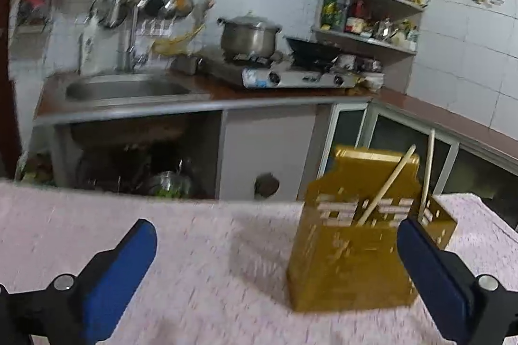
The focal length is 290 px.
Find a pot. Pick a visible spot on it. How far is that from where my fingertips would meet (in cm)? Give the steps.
Where the fingertips would meet: pixel (274, 216), depth ≈ 13.1 cm
Pot: pixel (250, 35), depth ≈ 115.7 cm
Ahead = object depth - fingertip depth = 115.7 - 13.1 = 102.6 cm
Right of the fingertips ≈ -10.1 cm
Down from the fingertips ≈ -46.4 cm
Distance = sqrt(ahead^2 + right^2 + down^2) = sqrt(102.6^2 + (-10.1)^2 + (-46.4)^2) = 113.1 cm
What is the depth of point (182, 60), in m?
1.328
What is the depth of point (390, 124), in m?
1.486
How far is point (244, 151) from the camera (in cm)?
117.8
